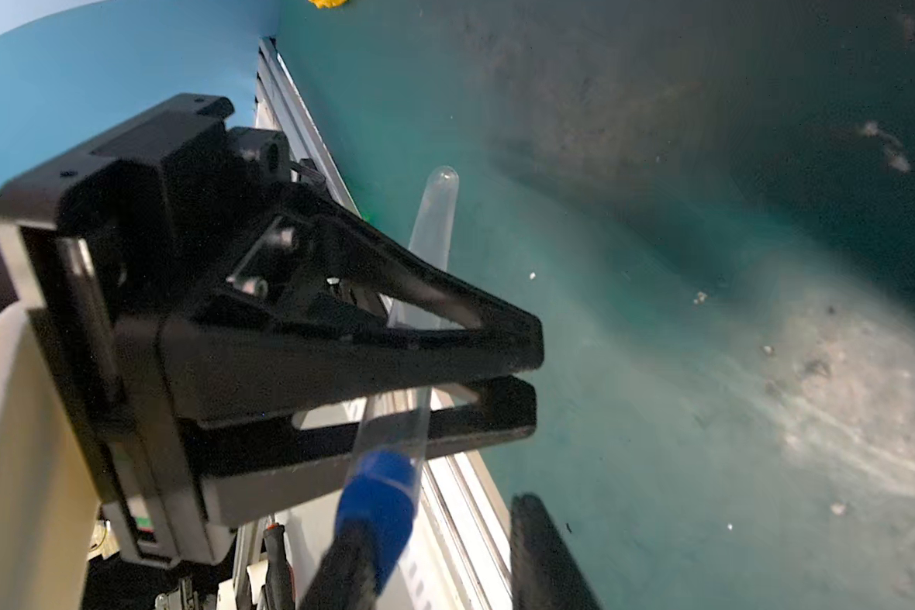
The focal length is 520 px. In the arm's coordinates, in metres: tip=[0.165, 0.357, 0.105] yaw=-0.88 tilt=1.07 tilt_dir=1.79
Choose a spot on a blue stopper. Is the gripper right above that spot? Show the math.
Blue stopper: at (381, 488)
Going straight down, the gripper lands at: (436, 535)
Offset right in the picture ≈ -0.002 m
Offset up in the picture ≈ 0.010 m
Picture right, in the arm's axes = (cos(yaw), sin(yaw)) = (cos(-0.88), sin(-0.88)) = (0.637, -0.771)
Picture up, in the arm's axes = (-sin(yaw), cos(yaw)) = (0.771, 0.637)
Move = offset right * picture right + offset up * picture up = -0.002 * (0.637, -0.771) + 0.010 * (0.771, 0.637) = (0.006, 0.008) m
Target = tip + move = (0.165, 0.357) + (0.006, 0.008) = (0.171, 0.365) m
Length of the move = sqrt(0.006^2 + 0.008^2) = 0.010 m
Lined up (within 0.02 m)? 0.010 < 0.02, so yes
